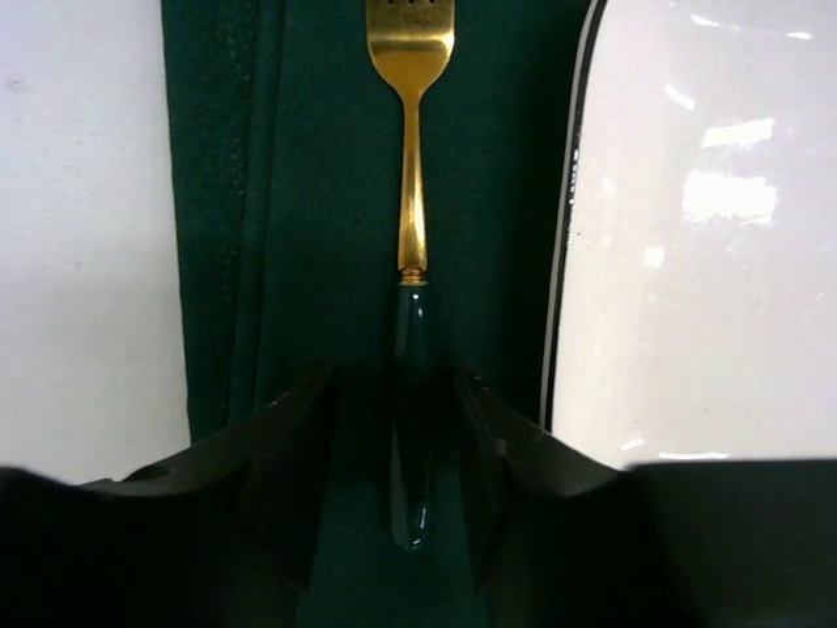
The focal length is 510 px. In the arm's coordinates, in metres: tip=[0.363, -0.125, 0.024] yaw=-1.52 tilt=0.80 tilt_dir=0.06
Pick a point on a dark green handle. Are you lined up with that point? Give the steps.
Dark green handle: pixel (411, 470)
Where the gripper would land if lowered straight down: (402, 375)
Error right in the image ≈ 0.003 m
Error up in the image ≈ -0.029 m
Image right, in the arm's axes = (cos(yaw), sin(yaw)) = (cos(-1.52), sin(-1.52)) = (0.051, -0.999)
Image up, in the arm's axes = (-sin(yaw), cos(yaw)) = (0.999, 0.051)
Move = error right × image right + error up × image up = 0.003 × (0.051, -0.999) + (-0.029) × (0.999, 0.051) = (-0.029, -0.004) m
Goal = tip + move = (0.363, -0.125) + (-0.029, -0.004) = (0.334, -0.129) m
Distance to move = √((-0.029)² + (-0.004)²) = 0.029 m
Lined up (within 0.02 m)? 0.029 ≥ 0.02, so no
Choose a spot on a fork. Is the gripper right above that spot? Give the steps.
Fork: pixel (408, 32)
Where the gripper would land if lowered straight down: (402, 375)
Error right in the image ≈ 0.003 m
Error up in the image ≈ 0.096 m
Image right, in the arm's axes = (cos(yaw), sin(yaw)) = (cos(-1.52), sin(-1.52)) = (0.051, -0.999)
Image up, in the arm's axes = (-sin(yaw), cos(yaw)) = (0.999, 0.051)
Move = error right × image right + error up × image up = 0.003 × (0.051, -0.999) + 0.096 × (0.999, 0.051) = (0.096, 0.002) m
Goal = tip + move = (0.363, -0.125) + (0.096, 0.002) = (0.459, -0.123) m
Distance to move = √(0.096² + 0.002²) = 0.096 m
Lined up (within 0.02 m)? 0.096 ≥ 0.02, so no
